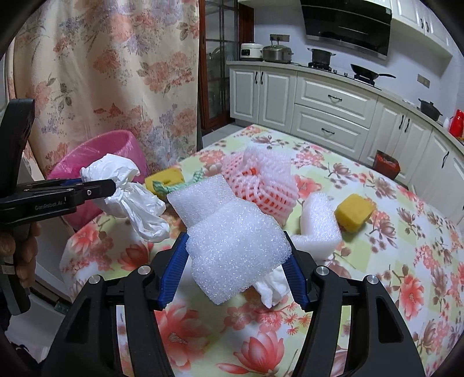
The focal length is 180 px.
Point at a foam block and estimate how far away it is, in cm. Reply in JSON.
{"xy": [235, 244], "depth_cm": 9.2}
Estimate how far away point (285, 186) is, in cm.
19.1
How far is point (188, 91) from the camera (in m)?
0.591
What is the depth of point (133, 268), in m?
0.202
